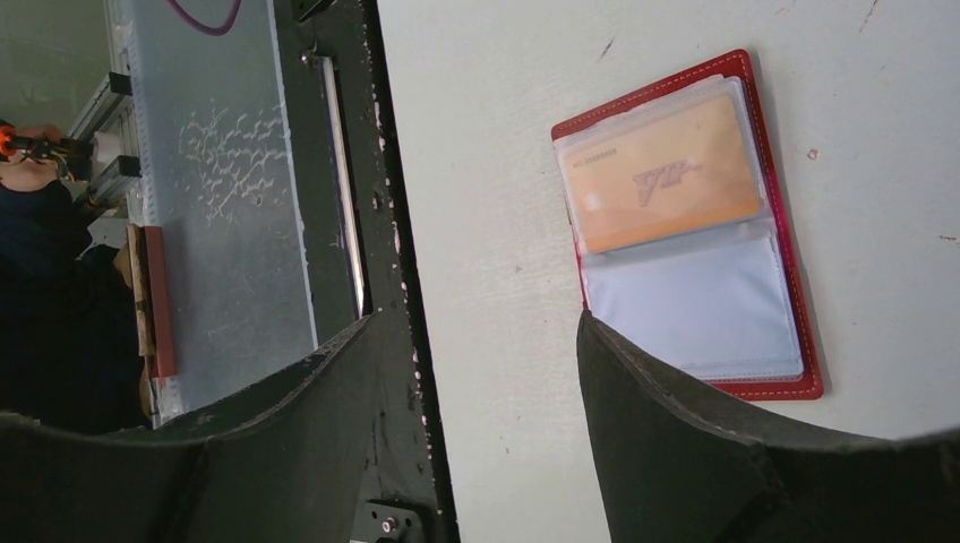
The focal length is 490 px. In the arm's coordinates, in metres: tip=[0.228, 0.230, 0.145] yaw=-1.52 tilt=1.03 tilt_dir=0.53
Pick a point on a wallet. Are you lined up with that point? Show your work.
Wallet: at (691, 283)
Going straight down, the gripper lands at: (630, 299)
Error right in the picture ≈ 0.031 m
Error up in the picture ≈ 0.009 m
Picture right, in the arm's axes = (cos(yaw), sin(yaw)) = (cos(-1.52), sin(-1.52)) = (0.051, -0.999)
Picture up, in the arm's axes = (-sin(yaw), cos(yaw)) = (0.999, 0.051)
Move = error right × picture right + error up × picture up = 0.031 × (0.051, -0.999) + 0.009 × (0.999, 0.051) = (0.011, -0.031) m
Target = tip + move = (0.228, 0.230) + (0.011, -0.031) = (0.239, 0.199) m
Distance to move = √(0.011² + (-0.031)²) = 0.033 m
Lined up (within 0.02 m)? 0.033 ≥ 0.02, so no
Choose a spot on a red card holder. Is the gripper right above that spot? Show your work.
Red card holder: at (731, 65)
Going straight down, the gripper lands at: (630, 299)
Error right in the picture ≈ 0.047 m
Error up in the picture ≈ 0.110 m
Picture right, in the arm's axes = (cos(yaw), sin(yaw)) = (cos(-1.52), sin(-1.52)) = (0.051, -0.999)
Picture up, in the arm's axes = (-sin(yaw), cos(yaw)) = (0.999, 0.051)
Move = error right × picture right + error up × picture up = 0.047 × (0.051, -0.999) + 0.110 × (0.999, 0.051) = (0.112, -0.041) m
Target = tip + move = (0.228, 0.230) + (0.112, -0.041) = (0.340, 0.189) m
Distance to move = √(0.112² + (-0.041)²) = 0.119 m
Lined up (within 0.02 m)? 0.119 ≥ 0.02, so no
